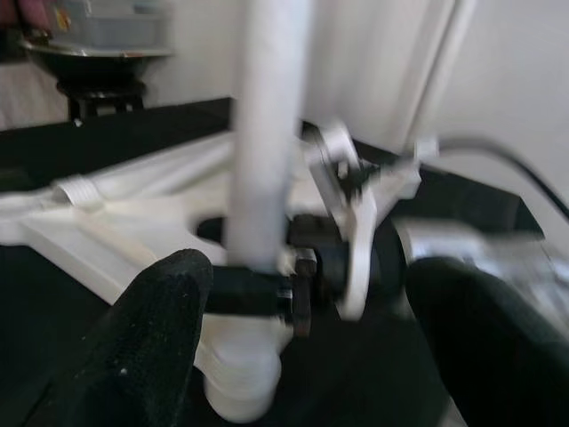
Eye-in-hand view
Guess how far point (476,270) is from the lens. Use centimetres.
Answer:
Point (476,270) sits about 7.8 centimetres away.
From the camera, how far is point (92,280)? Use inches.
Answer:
14.0 inches from the camera.
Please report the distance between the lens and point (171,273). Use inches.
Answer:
Somewhere near 3.1 inches.
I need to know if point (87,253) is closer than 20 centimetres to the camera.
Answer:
no
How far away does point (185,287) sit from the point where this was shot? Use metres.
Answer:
I'd say 0.080 metres.
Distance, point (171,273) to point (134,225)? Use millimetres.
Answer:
379 millimetres
